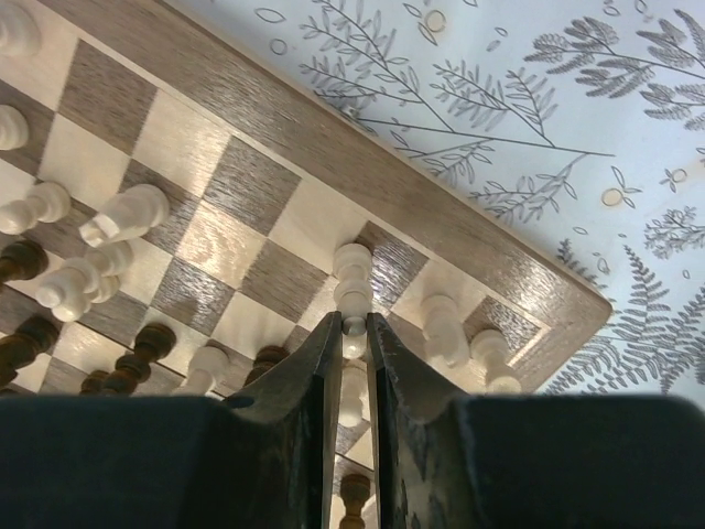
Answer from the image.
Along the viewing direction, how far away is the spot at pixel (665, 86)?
17.0 cm
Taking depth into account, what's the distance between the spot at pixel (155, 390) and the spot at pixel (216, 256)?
8.3 cm
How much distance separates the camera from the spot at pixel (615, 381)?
23.2 cm
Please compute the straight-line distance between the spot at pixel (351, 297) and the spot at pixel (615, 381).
17.2 cm
